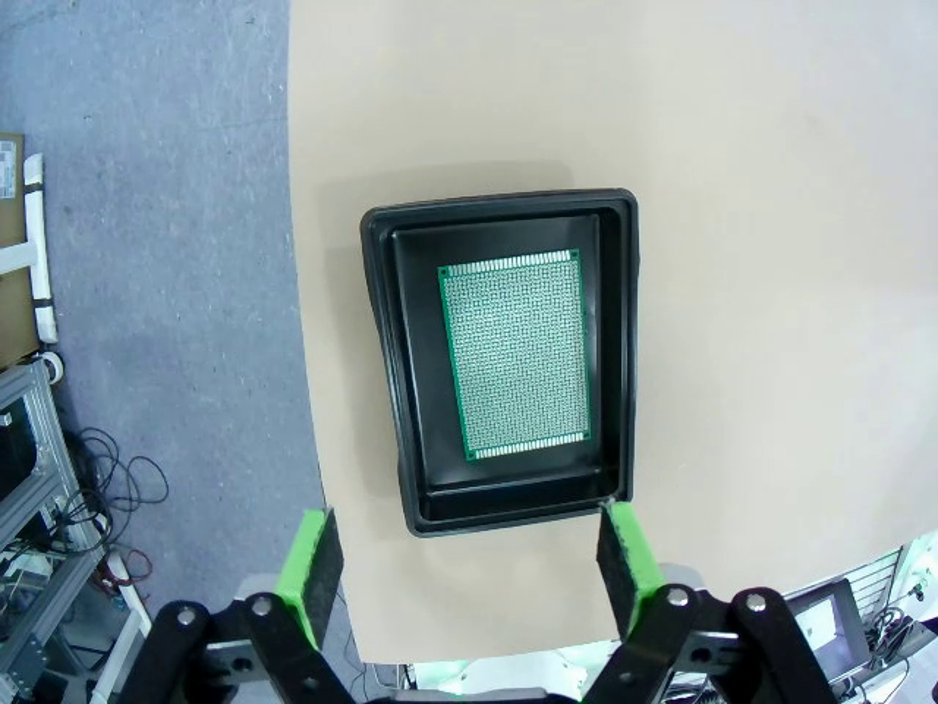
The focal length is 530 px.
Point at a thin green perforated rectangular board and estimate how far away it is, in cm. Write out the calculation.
Pixel: (513, 308)
Edges: (451, 364), (585, 346)
Size in pixels = sqrt((585 - 451)^2 + (364 - 346)^2) = 135 px
Physical size: about 7.8 cm
Depth = focal length * physical size / size in pixels = 530 * 7.8 / 135 = 30.6 cm
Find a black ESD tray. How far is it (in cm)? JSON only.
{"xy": [450, 495], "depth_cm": 31.9}
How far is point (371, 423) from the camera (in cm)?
30.8
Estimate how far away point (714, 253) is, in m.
0.30
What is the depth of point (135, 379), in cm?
114.3
